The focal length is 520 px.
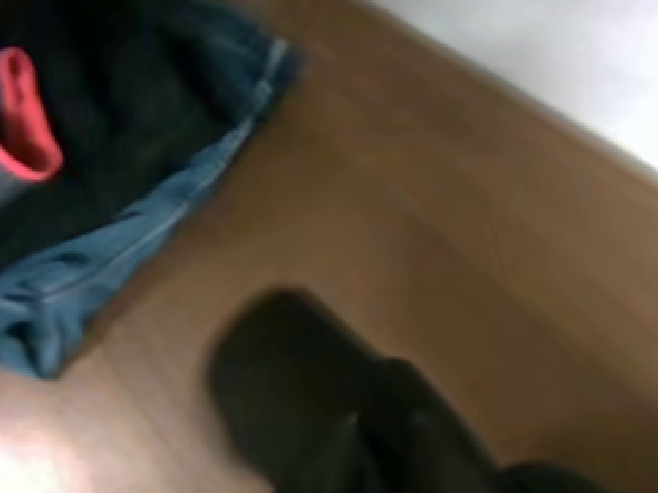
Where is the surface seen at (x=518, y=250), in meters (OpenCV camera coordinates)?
(0.145, 0.003, 0.380)

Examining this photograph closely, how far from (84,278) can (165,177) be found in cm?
10.5

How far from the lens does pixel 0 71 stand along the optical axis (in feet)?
1.239

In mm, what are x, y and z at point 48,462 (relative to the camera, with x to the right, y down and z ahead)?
(-211, 164, 408)

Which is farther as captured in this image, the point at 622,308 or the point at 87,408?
the point at 87,408

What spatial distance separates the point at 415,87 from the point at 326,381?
0.285 m

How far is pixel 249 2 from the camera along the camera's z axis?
1.975 feet

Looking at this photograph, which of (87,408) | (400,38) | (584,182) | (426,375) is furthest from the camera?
(400,38)

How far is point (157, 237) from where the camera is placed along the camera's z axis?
1.506ft

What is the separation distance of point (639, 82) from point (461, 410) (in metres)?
0.259

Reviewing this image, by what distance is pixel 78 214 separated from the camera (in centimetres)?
41.0

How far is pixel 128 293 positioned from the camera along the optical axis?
0.460 meters

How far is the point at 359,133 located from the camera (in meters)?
0.473

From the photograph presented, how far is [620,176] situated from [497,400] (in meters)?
0.204

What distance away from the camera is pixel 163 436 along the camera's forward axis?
39.2cm

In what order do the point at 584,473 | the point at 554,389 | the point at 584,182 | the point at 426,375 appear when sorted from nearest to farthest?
the point at 584,473, the point at 554,389, the point at 426,375, the point at 584,182

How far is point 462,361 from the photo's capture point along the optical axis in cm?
35.6

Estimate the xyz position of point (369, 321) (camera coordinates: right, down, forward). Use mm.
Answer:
(32, 57, 388)

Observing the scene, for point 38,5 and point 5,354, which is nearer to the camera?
point 38,5

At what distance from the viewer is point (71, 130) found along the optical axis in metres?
0.385

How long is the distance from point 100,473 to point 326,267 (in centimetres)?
22.5

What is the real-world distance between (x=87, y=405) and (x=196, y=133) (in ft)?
0.755
